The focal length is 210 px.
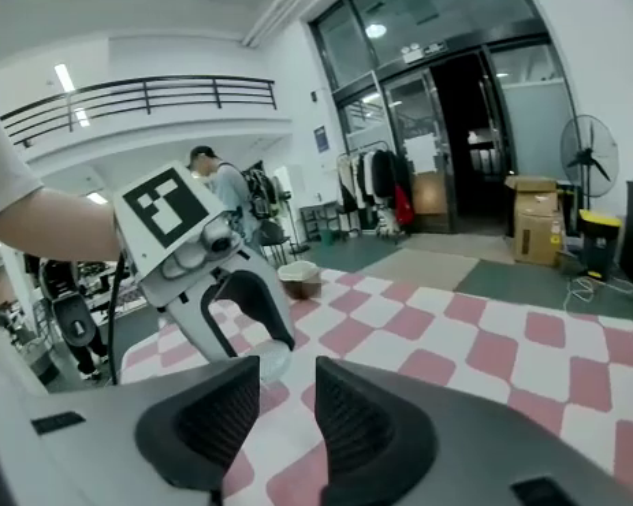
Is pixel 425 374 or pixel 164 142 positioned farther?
pixel 164 142

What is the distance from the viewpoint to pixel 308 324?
38.2 cm

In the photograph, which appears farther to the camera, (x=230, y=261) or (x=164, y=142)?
(x=164, y=142)

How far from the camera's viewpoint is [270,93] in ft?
12.637

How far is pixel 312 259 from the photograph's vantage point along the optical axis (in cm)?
323.1

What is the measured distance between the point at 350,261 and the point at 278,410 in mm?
2636

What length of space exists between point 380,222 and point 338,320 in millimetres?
3097

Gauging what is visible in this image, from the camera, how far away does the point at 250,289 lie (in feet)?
0.686

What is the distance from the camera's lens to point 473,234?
2725 millimetres

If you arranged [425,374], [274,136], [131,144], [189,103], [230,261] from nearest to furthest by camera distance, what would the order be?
1. [230,261]
2. [425,374]
3. [131,144]
4. [189,103]
5. [274,136]

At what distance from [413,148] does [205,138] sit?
3427 mm

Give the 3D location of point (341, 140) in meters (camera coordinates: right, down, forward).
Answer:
(0.485, -2.072, 3.580)

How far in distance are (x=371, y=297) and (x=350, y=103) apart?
406.2 cm

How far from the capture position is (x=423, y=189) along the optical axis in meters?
3.034

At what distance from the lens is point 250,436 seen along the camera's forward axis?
0.180 m

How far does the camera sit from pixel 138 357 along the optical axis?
325 millimetres

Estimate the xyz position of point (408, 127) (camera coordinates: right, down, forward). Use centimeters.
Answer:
(144.0, -191.0, 284.1)

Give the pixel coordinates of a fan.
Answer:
(589, 141)
